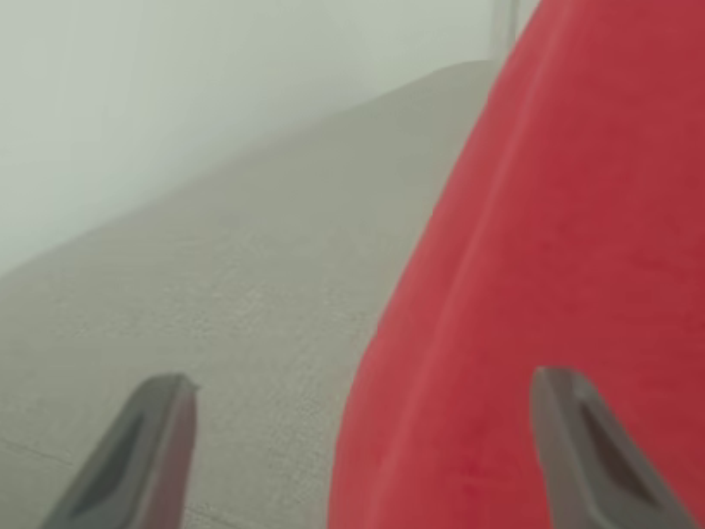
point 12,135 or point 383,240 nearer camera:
point 383,240
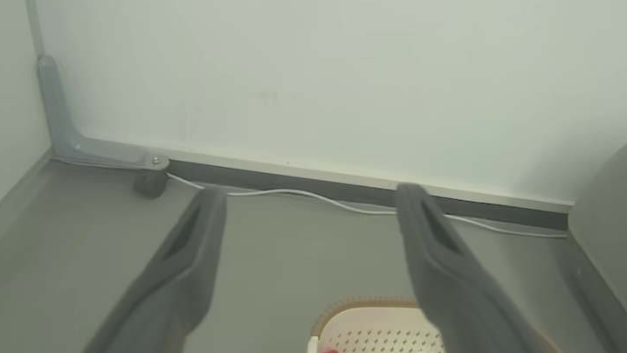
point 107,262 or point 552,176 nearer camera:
point 107,262
